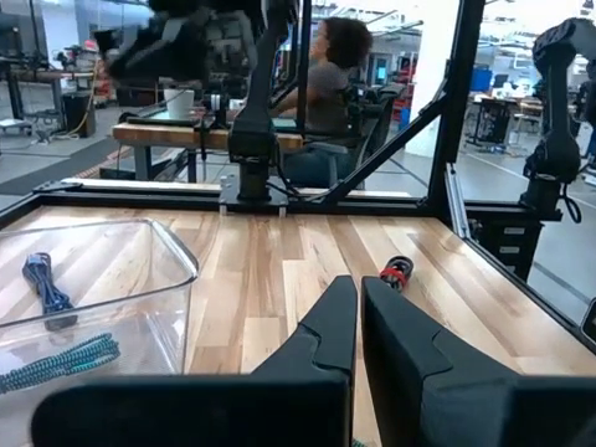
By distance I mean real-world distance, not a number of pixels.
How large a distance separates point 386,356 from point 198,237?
0.603 metres

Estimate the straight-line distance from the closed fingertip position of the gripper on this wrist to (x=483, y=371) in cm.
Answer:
5.2

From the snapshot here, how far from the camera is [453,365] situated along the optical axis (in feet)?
0.192

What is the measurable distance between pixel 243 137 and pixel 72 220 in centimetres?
31.5

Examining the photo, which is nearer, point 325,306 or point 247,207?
point 325,306

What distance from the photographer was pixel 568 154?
30.74 inches

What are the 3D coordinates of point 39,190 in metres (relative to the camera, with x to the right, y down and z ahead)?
(-0.467, -0.059, 0.762)

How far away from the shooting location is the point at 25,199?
0.716 m

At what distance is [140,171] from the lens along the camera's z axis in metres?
1.853

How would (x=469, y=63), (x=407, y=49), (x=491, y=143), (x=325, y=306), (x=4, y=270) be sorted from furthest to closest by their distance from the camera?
(x=491, y=143), (x=407, y=49), (x=469, y=63), (x=4, y=270), (x=325, y=306)

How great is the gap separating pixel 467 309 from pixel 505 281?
0.121 m

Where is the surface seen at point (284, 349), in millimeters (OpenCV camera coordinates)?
(-2, 21, 66)

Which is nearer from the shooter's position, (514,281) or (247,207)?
(514,281)

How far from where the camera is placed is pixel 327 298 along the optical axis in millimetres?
87

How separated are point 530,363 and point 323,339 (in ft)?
1.371

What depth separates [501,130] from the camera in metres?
5.046

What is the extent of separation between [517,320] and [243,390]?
51.2cm

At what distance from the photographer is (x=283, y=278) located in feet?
1.751

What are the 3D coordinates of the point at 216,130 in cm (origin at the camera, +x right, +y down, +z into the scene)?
(-35.1, -40.3, 178.8)

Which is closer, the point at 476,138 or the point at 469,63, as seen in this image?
the point at 469,63

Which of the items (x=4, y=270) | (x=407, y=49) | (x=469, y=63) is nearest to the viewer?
(x=4, y=270)

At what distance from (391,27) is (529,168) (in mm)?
4427

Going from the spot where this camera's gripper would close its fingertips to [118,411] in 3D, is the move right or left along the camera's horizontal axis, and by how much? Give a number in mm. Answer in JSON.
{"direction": "left", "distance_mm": 35}

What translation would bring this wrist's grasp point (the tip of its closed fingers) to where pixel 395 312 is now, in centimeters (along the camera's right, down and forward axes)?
(0.1, -0.2, -2.9)

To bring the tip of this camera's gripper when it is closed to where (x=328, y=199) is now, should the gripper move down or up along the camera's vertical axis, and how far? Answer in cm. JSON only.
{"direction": "up", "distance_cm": 6.7}

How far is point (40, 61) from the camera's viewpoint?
15.784 ft

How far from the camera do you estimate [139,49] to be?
1.516 ft
